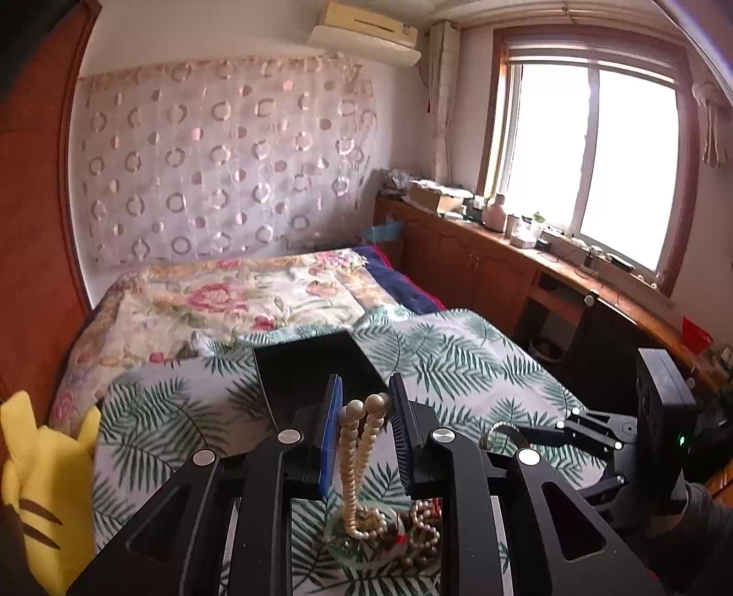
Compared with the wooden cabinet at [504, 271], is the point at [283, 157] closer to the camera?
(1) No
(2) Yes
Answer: 1
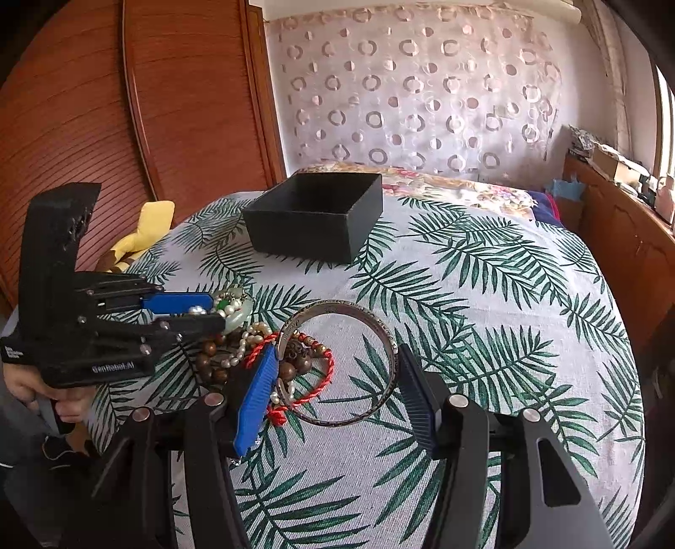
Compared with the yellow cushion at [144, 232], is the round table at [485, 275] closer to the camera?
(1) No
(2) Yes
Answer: 2
